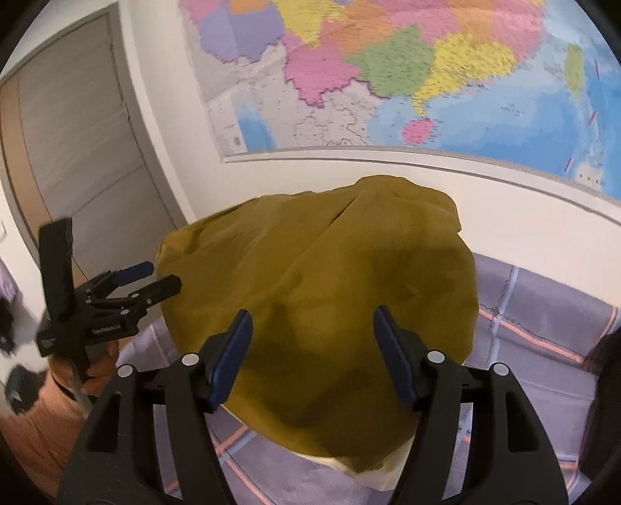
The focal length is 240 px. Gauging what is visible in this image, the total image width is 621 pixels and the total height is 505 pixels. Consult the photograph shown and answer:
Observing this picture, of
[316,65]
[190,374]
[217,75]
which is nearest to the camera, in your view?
[190,374]

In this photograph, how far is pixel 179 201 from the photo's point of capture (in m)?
1.147

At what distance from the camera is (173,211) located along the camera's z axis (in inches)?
45.11

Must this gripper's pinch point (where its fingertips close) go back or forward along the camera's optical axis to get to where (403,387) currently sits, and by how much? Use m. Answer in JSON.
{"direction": "back", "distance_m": 0.061}

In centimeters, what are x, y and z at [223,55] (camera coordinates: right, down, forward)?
(-16.9, -38.3, 32.3)

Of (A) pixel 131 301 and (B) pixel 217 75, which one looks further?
(B) pixel 217 75

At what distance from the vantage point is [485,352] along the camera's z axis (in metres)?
0.171

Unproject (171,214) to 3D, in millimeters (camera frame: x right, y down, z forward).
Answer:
(-763, -205, 1144)

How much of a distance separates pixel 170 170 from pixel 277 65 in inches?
41.94

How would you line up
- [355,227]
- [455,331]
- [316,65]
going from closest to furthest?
[455,331] → [355,227] → [316,65]

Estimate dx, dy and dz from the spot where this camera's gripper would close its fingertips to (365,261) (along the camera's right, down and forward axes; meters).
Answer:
(0.036, -0.030, 0.030)

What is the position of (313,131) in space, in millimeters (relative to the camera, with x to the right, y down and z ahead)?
(5, -174, 314)

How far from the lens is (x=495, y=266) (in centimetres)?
20.5

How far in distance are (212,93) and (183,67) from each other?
0.622ft

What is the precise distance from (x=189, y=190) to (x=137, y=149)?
39.1 centimetres

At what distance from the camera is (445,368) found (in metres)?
0.064

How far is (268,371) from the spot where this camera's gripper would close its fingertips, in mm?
42

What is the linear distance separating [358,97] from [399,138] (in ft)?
0.227

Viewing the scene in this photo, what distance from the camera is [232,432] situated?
177 millimetres

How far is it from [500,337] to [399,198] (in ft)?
0.603

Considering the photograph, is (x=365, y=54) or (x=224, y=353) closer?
(x=224, y=353)

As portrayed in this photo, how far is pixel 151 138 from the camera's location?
3.104ft

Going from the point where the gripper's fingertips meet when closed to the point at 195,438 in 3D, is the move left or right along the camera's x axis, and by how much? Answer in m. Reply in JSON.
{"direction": "left", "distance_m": 0.029}

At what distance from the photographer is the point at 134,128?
864 mm

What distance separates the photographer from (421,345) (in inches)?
3.15

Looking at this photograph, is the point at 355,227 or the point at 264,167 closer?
the point at 355,227

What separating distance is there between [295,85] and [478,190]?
273mm
